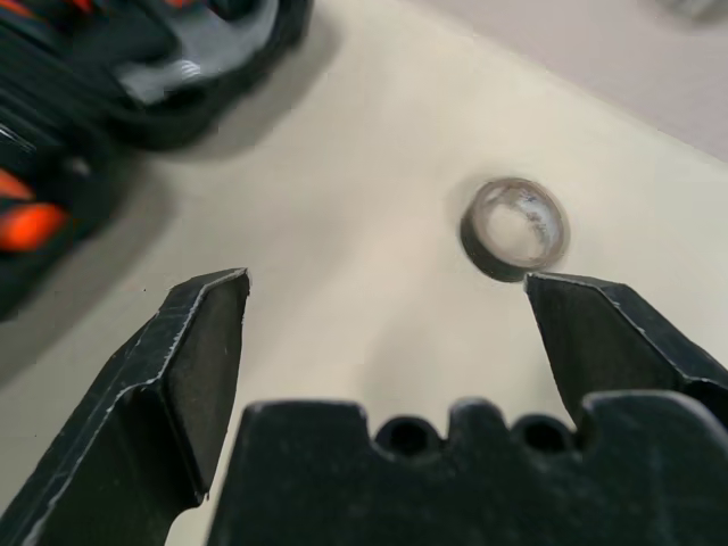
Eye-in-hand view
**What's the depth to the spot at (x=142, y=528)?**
roughly 5.7 centimeters

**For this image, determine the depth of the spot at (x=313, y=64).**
roughly 24.0 centimeters

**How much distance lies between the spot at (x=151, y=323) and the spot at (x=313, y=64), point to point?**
roughly 21.0 centimeters

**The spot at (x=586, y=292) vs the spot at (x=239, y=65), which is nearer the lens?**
the spot at (x=586, y=292)

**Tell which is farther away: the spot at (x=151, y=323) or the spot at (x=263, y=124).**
the spot at (x=263, y=124)

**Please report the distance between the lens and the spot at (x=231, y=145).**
roughly 21.3 centimeters

